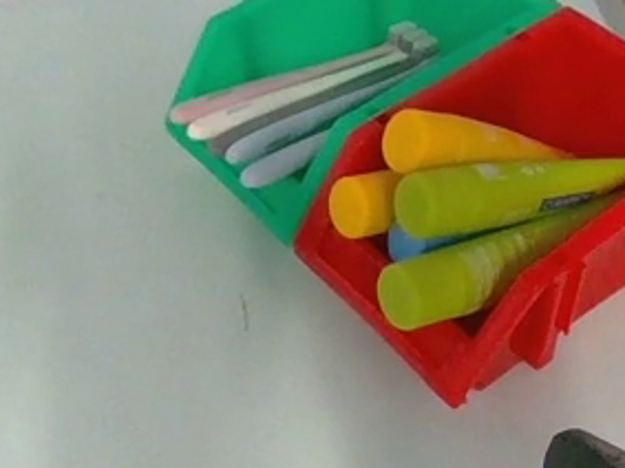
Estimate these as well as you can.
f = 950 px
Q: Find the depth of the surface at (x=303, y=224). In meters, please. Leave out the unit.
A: 0.463
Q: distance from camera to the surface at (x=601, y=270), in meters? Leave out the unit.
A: 0.436
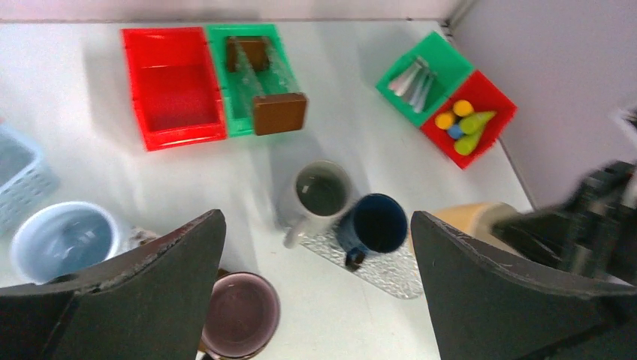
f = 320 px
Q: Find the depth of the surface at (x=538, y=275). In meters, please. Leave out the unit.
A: 0.075
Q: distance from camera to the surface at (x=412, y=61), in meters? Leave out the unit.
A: 0.695
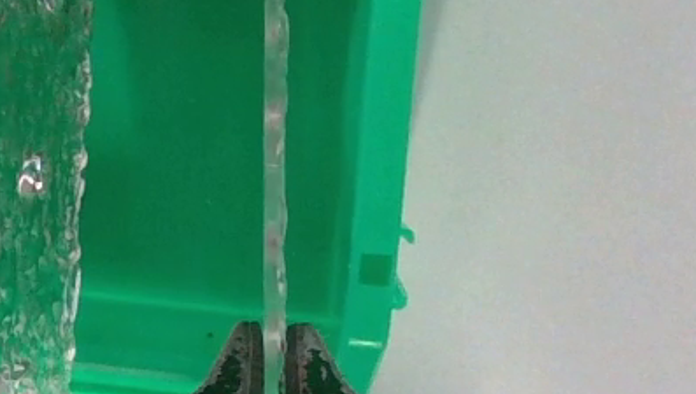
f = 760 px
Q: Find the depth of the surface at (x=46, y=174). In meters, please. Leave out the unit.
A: 0.178
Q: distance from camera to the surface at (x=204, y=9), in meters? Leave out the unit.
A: 0.227
